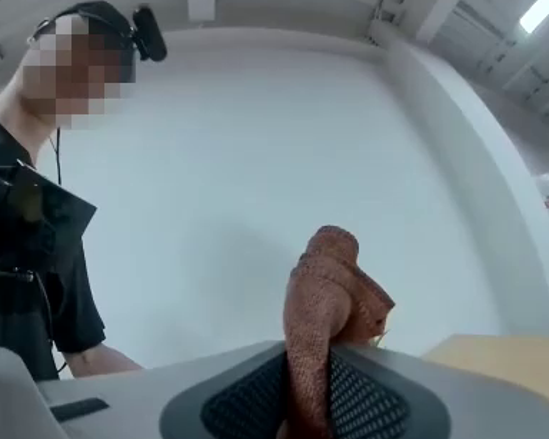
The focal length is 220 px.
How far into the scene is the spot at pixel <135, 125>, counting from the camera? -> Around 84.9 cm.
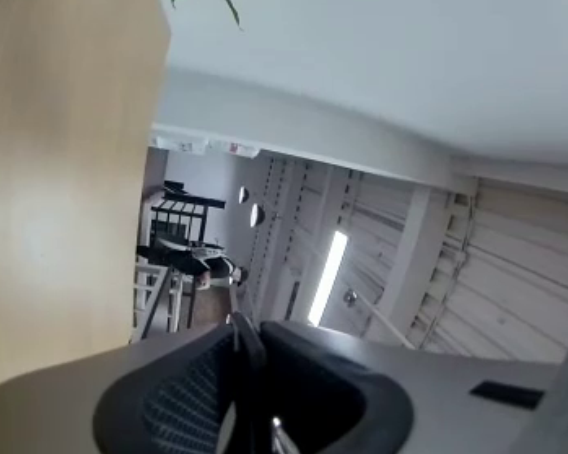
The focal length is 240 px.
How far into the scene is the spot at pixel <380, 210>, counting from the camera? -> Around 305.3 cm.
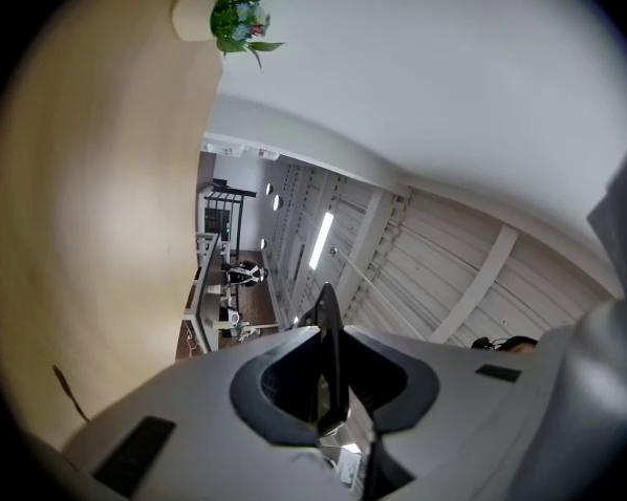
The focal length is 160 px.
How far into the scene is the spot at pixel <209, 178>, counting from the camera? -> Around 381.0 cm.
